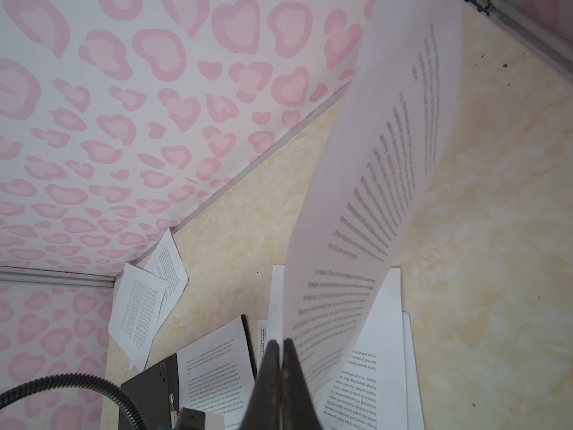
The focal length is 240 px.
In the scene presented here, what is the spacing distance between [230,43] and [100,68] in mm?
196

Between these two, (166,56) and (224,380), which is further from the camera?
(224,380)

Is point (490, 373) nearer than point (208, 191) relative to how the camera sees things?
Yes

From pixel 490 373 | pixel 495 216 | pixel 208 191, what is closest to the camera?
pixel 490 373

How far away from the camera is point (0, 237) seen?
0.569 metres

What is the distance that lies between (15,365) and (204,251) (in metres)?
0.617

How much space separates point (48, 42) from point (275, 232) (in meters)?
0.411

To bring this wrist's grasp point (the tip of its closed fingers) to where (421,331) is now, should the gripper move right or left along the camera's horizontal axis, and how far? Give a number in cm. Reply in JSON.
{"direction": "right", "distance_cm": 16.0}

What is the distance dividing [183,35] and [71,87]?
0.191 metres

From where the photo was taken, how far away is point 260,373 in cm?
7.5

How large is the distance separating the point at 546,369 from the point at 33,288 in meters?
1.126

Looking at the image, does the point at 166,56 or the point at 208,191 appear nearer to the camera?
the point at 166,56

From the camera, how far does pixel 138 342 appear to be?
628mm

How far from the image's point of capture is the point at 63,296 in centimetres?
75.9

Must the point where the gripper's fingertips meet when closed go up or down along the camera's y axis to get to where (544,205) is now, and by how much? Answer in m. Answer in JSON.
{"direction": "up", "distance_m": 0.060}

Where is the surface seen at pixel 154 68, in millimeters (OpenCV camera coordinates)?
(-205, -212, 365)

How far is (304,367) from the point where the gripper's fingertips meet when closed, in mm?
13

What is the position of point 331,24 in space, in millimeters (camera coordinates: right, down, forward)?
(68, -276, 375)

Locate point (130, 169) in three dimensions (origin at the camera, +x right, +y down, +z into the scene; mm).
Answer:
(-336, -91, 504)

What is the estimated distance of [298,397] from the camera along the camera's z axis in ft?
0.213

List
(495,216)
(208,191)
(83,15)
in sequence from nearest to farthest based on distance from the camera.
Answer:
(495,216)
(83,15)
(208,191)

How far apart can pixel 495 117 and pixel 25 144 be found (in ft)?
2.368

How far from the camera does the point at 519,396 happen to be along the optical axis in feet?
0.749

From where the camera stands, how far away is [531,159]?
0.269m

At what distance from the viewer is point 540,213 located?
25.3 cm

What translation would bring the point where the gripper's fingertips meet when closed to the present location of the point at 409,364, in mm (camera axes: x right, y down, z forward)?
(146, 111, 188)

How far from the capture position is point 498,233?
0.879 feet
